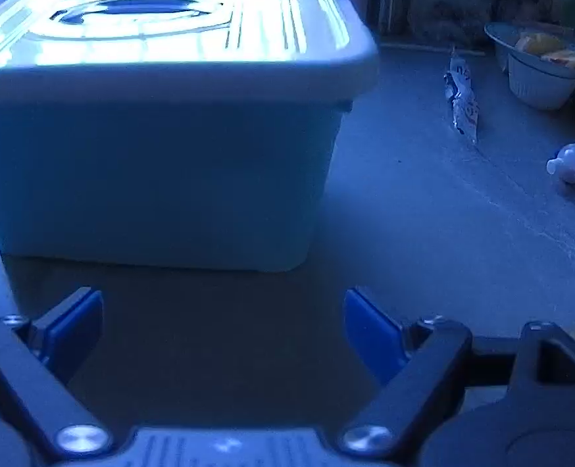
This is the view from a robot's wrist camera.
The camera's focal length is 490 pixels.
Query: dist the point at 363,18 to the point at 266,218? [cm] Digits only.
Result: 53.5
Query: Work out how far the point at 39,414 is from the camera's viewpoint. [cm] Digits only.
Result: 5.9
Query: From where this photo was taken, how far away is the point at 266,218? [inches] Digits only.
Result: 12.7
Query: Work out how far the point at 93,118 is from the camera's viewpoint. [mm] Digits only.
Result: 252
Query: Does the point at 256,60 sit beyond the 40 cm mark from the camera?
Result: No
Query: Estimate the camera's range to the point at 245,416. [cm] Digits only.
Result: 28.7
